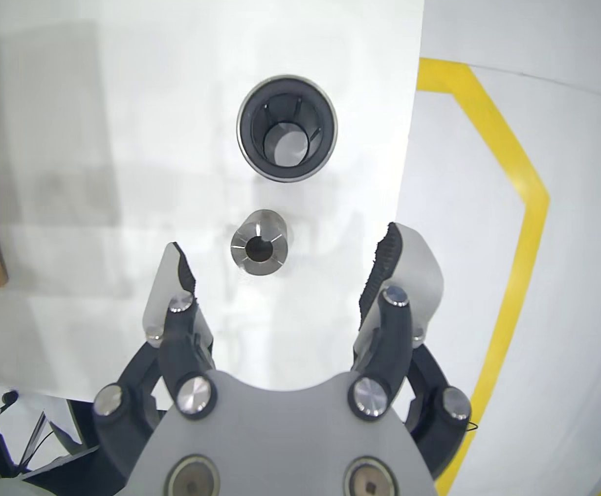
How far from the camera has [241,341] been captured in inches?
9.13

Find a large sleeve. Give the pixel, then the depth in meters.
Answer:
(287,128), 0.173 meters

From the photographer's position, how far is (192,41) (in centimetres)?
15.0

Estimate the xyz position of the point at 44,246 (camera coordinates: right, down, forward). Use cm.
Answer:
(-23.6, 0.0, 19.2)

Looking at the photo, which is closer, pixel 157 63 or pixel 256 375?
pixel 157 63

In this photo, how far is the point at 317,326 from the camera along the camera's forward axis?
23.0cm

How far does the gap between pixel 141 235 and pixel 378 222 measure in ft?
0.672

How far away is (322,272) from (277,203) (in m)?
0.073

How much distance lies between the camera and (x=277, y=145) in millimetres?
176

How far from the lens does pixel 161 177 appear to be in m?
0.180

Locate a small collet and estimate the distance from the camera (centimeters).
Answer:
[257,249], 15.3 centimeters

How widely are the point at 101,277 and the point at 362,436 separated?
25.1 cm

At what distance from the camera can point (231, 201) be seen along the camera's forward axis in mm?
189

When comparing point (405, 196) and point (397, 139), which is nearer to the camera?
point (397, 139)

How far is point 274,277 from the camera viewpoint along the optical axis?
0.212 meters

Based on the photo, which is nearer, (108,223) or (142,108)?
(142,108)

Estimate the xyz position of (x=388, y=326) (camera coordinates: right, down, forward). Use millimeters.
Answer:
(28, 25, 76)

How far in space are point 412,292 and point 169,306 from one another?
0.088 m

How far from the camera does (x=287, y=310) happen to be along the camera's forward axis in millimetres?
223
